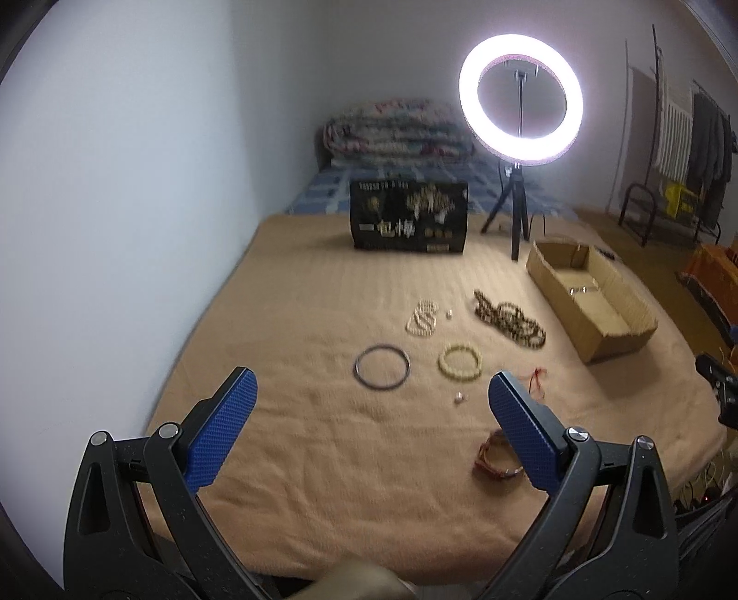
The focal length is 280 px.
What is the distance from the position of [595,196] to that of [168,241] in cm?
252.5

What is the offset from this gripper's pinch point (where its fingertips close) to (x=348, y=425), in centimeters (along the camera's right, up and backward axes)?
(-2.5, -11.6, -16.6)

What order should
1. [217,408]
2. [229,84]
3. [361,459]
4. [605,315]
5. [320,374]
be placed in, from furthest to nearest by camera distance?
[229,84] > [605,315] > [320,374] > [361,459] > [217,408]

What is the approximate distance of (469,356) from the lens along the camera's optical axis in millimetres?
362

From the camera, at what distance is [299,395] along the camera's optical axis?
329mm

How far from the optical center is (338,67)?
1.170 m

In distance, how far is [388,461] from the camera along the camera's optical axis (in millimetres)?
260

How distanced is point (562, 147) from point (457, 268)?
34.6cm

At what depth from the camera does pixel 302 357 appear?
375 millimetres

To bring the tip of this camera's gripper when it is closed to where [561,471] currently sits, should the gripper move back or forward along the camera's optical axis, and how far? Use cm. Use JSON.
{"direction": "back", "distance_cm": 7.6}

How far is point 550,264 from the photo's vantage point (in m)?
0.502

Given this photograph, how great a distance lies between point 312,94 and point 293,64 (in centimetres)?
27.1

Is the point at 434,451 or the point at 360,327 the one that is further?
the point at 360,327

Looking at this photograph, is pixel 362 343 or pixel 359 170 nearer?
pixel 362 343

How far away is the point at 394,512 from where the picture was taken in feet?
0.707

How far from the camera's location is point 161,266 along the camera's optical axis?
0.349 metres

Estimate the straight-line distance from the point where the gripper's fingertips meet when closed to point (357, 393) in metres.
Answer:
0.219

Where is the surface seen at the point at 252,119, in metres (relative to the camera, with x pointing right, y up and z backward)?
(-0.297, 0.437, -0.583)

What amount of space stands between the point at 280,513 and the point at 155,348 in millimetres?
293

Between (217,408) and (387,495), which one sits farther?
(387,495)

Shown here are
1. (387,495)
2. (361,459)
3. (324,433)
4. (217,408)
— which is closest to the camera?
(217,408)

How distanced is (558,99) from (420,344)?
1.772ft

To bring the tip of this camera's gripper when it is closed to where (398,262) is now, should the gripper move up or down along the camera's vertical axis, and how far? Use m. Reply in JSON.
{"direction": "up", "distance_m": 0.092}

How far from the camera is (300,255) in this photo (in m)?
0.586

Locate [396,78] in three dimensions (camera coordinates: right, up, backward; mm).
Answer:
(143, 1152, -1219)

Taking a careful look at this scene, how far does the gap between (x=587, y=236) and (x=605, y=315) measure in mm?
389

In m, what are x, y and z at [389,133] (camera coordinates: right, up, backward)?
(0.087, 0.705, -1.125)
